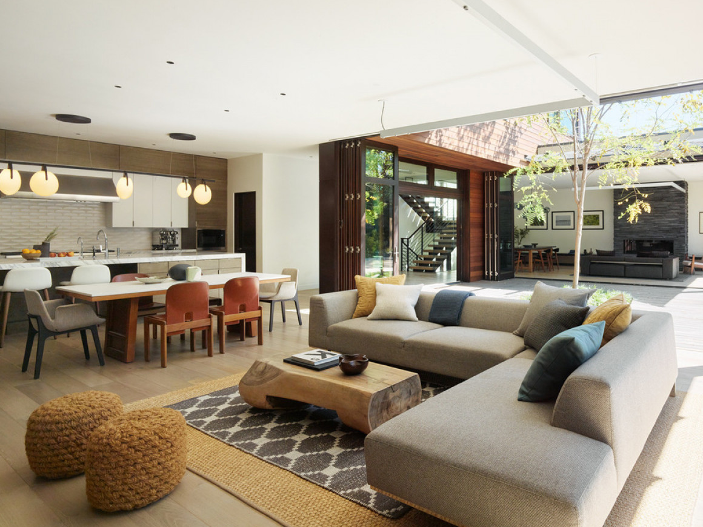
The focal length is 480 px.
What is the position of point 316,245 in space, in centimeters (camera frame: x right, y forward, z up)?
(-76, 1020, 40)

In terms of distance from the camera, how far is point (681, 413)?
330 cm

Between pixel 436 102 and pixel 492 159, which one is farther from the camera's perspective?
pixel 492 159

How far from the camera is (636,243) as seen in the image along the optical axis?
15591mm

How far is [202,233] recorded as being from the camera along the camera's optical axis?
9647 mm

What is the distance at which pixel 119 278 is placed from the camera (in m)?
5.46

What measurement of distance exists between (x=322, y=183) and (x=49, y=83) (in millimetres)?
4323

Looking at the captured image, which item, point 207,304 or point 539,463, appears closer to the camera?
point 539,463

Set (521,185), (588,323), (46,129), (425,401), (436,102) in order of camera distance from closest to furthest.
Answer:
(425,401) → (588,323) → (436,102) → (46,129) → (521,185)

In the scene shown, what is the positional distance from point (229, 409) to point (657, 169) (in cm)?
1191

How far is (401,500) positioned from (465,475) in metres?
0.34

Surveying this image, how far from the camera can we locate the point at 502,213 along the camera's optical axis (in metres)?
12.6

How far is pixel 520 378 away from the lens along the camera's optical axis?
8.89 ft

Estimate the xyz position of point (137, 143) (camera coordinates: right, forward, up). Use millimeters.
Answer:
(-3739, 8340, 2096)

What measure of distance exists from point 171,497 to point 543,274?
12.9m

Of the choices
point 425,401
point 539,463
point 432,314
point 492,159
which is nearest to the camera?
point 539,463

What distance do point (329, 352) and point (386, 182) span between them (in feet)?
17.3

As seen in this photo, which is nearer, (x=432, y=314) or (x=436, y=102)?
(x=432, y=314)

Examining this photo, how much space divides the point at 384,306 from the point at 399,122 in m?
3.40

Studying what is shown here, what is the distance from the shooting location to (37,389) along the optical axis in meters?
3.75

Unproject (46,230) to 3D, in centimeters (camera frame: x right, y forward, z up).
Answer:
(-505, 789, 55)

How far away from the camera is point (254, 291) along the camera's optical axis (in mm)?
5222

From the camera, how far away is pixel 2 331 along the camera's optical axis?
512cm
